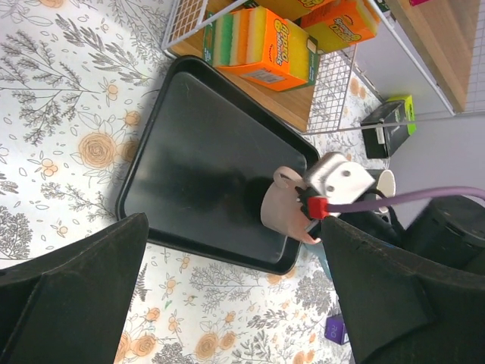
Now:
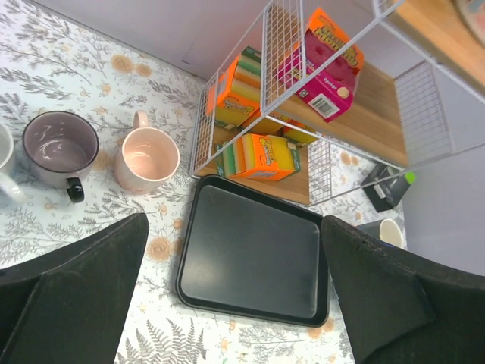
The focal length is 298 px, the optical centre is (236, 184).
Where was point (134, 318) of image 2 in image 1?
[47, 243]
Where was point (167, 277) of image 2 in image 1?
[104, 193]
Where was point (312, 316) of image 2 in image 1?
[277, 261]
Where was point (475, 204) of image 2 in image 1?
[468, 172]
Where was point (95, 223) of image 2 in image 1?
out of view
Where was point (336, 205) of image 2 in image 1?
[331, 141]
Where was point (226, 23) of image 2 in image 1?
out of view
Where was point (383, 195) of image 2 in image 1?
[383, 140]
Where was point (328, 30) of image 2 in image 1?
out of view
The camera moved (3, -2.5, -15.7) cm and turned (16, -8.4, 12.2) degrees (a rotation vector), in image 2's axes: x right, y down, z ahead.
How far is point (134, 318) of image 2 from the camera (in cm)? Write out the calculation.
In image 1: (47, 243)
Lens distortion: small
With the camera's turn undone = (47, 243) rotated by (-16, 8.4, -12.2) degrees = (111, 365)
Disparity in y = 365 − 318 = 47 px
Pixels from centre = 365 − 184 = 181 px
Depth = (focal length × move down − pixels from centre × move ahead) ÷ disparity = (298 × (-2.5) − 181 × (-15.7)) ÷ 47 = (-745 − (-2841.7)) ÷ 47 = 2096.7 ÷ 47 = 44.6 cm
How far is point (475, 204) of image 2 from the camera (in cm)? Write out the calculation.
In image 1: (468, 172)
Lens distortion: small
With the camera's turn undone = (468, 172) rotated by (-16, 8.4, -12.2) degrees = (549, 198)
Disparity in x = 549 − 475 = 74 px
Pixels from centre = 549 − 236 = 313 px
Depth = (focal length × move right − pixels from centre × move ahead) ÷ disparity = (298 × 3 − 313 × (-15.7)) ÷ 74 = (894 − (-4914.1)) ÷ 74 = 5808.1 ÷ 74 = 78.5 cm
